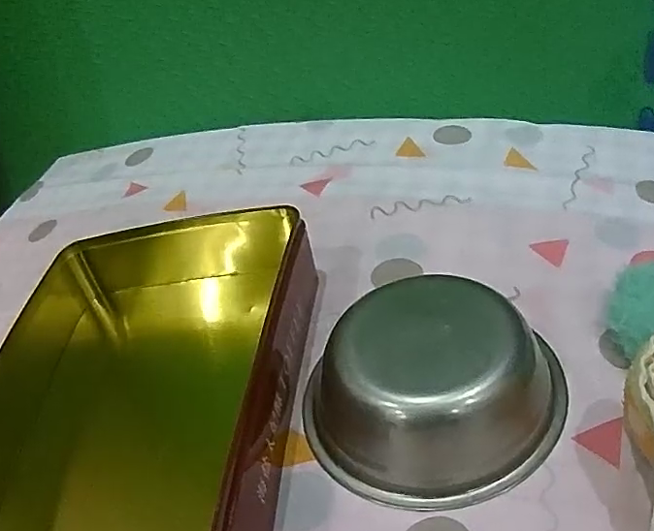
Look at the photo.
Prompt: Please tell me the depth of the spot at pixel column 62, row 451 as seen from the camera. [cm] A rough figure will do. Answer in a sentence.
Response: From the lens, the spot at pixel column 62, row 451 is about 31 cm away.

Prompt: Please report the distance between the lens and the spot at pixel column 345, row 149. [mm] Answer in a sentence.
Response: The distance from the camera to the spot at pixel column 345, row 149 is 502 mm.

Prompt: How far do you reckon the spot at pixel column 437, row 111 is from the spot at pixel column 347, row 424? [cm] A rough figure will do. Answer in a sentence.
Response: The direct distance between the spot at pixel column 437, row 111 and the spot at pixel column 347, row 424 works out to 35 cm.

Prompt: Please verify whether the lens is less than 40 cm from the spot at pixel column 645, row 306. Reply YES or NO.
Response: YES.

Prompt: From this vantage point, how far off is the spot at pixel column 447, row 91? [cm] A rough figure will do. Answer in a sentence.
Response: Looking through the camera, the spot at pixel column 447, row 91 is about 51 cm away.

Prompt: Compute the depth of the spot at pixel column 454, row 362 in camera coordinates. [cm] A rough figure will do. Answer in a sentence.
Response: The depth of the spot at pixel column 454, row 362 is 25 cm.

